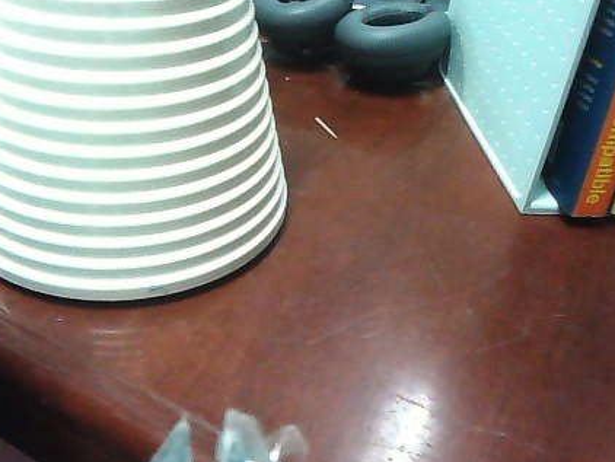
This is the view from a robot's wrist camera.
Straight-line distance, the point at (171, 98) to the point at (567, 327) (cm)? Answer in JSON. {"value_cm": 20.3}
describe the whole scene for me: A glossy reddish-brown table holds a large white ribbed object on the left and a pale blue holder with a book on the right. Two dark rounded ring-shaped things sit at the back, and a thin pale sliver lies on the table. Translucent gripper tips show at the bottom edge.
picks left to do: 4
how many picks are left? There are 4 picks left.
Range to the point at (89, 328) (cm)? Answer in JSON. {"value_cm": 28.8}
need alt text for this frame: A ribbed white tapered object on a glossy reddish-brown tabletop, with dark rings and a book holder behind it.
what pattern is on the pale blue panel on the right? It has small white dots scattered over the pale blue.
